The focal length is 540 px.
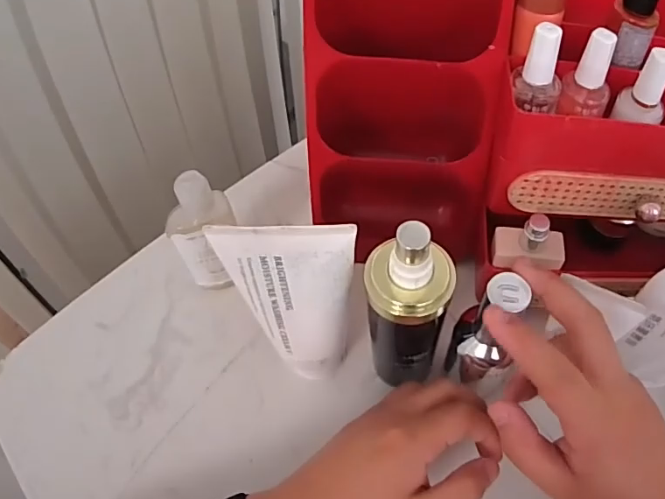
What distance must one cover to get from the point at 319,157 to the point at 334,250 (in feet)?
0.404

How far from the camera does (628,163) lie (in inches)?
11.45

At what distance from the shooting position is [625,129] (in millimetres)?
267

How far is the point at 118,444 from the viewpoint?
0.364m

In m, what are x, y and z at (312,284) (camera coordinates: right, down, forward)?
(-0.010, 0.018, 0.283)

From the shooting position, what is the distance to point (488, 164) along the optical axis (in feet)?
1.152

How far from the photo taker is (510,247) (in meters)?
0.330

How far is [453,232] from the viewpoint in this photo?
0.423 metres

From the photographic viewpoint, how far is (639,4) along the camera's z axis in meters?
0.265

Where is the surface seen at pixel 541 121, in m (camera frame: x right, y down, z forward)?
(0.116, -0.071, 0.277)

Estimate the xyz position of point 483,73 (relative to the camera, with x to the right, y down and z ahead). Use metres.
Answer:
(0.090, -0.107, 0.304)

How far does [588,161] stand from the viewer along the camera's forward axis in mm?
295

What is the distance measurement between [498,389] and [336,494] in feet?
0.419

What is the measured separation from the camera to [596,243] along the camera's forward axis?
1.298 ft
